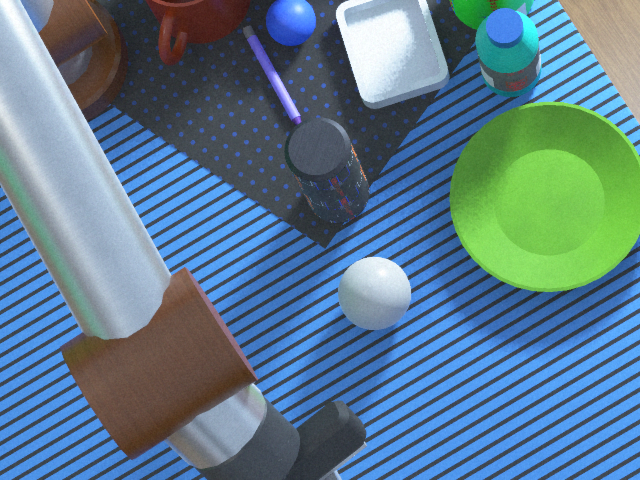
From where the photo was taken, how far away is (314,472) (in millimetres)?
1426

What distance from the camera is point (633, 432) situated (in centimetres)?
169.8

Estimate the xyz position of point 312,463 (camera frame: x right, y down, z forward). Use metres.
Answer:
(-0.005, 0.151, 1.422)

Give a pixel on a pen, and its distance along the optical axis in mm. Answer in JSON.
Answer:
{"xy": [272, 74], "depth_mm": 1809}

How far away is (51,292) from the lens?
1.798 metres

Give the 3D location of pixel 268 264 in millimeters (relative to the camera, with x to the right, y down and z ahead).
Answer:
(-44, 21, 1777)

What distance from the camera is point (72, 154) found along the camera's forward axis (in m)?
1.335

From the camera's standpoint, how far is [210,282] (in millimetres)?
1780

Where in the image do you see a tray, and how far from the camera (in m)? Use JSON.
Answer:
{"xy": [392, 49], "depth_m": 1.806}

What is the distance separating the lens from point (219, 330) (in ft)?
4.373

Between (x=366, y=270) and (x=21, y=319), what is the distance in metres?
0.310

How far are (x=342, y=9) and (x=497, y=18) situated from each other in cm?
16.9

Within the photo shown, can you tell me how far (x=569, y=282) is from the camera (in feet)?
5.625

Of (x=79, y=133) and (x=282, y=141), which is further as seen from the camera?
(x=282, y=141)

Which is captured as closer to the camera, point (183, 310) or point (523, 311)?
point (183, 310)

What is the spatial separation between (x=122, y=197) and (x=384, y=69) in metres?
0.498

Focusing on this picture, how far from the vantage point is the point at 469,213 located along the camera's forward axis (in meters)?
1.747

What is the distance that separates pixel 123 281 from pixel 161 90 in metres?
0.517
